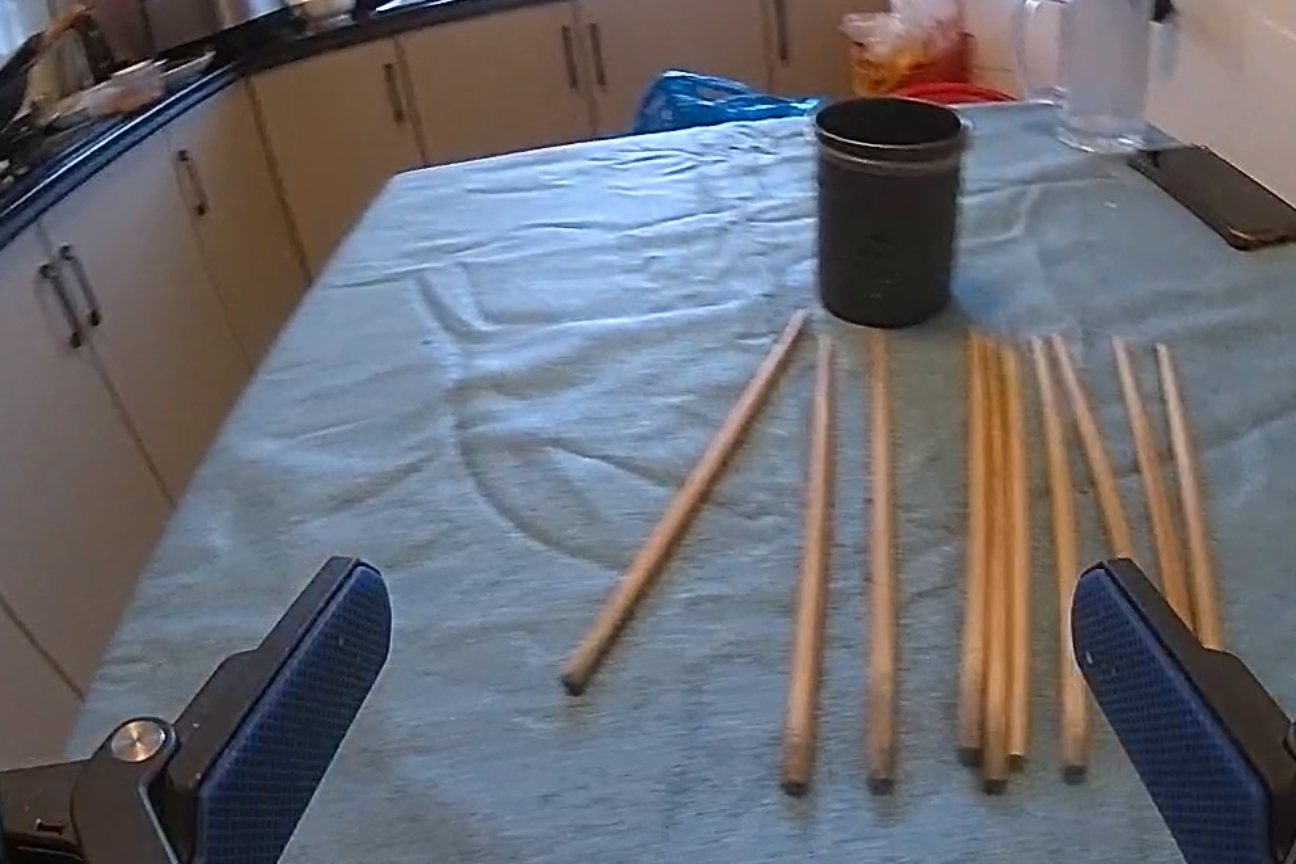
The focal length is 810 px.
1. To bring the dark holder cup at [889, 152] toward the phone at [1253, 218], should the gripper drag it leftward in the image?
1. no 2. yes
1. no
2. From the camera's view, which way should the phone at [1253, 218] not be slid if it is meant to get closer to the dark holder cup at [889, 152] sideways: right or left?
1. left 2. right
2. right
